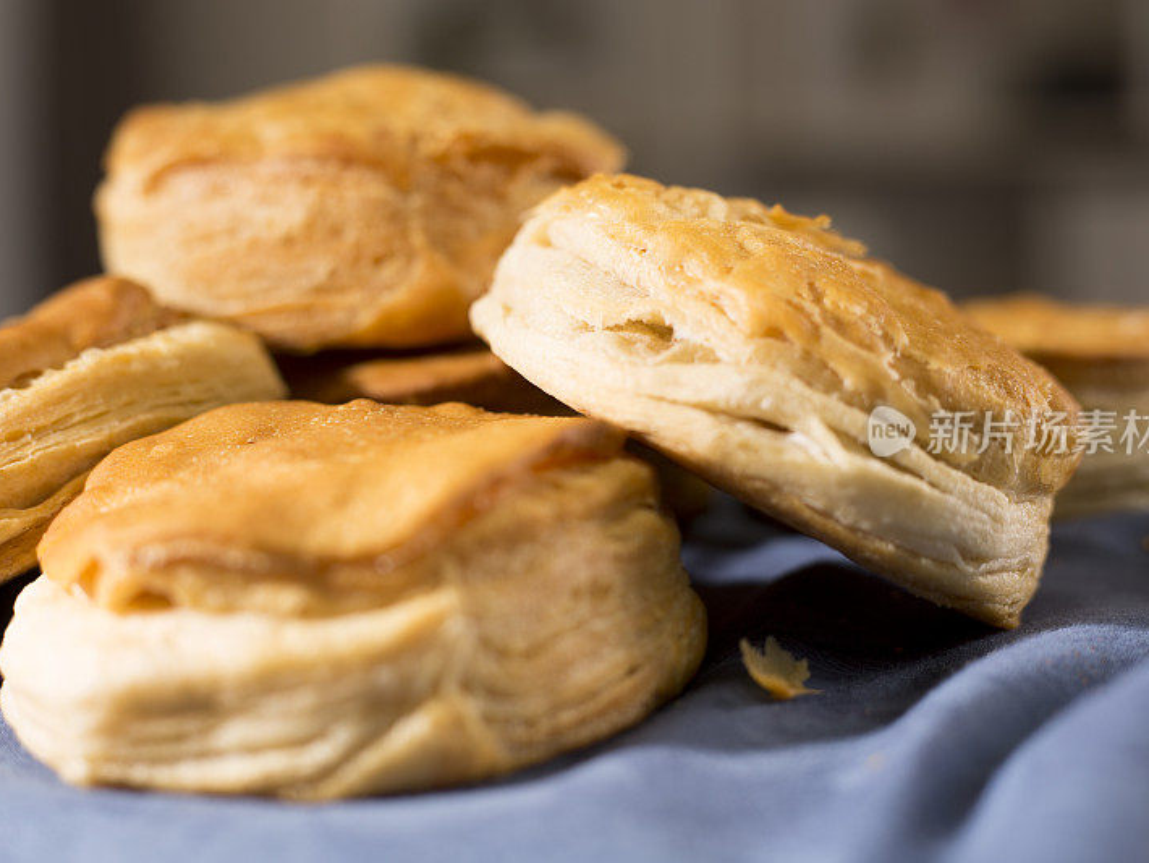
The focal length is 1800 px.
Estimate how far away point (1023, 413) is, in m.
0.210
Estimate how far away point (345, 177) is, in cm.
25.9
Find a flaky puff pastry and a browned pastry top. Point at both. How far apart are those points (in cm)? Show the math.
Flaky puff pastry: at (348, 604), depth ≈ 17.4 cm
Browned pastry top: at (303, 493), depth ≈ 18.1 cm
Gap across the image ≈ 1.2 cm
Depth gap = 18.1 - 17.4 = 0.7 cm
Distance = sqrt(gap across the image^2 + depth gap^2) = sqrt(1.2^2 + 0.7^2) = 1.4 cm
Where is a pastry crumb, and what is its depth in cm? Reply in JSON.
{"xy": [775, 669], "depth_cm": 20.2}
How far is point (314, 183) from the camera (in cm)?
25.8
